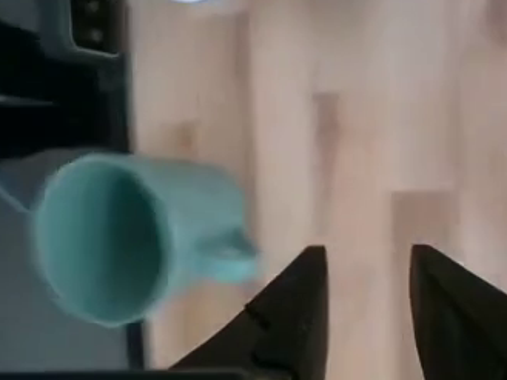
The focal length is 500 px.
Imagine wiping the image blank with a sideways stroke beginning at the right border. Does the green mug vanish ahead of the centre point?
no
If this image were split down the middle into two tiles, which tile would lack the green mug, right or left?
right
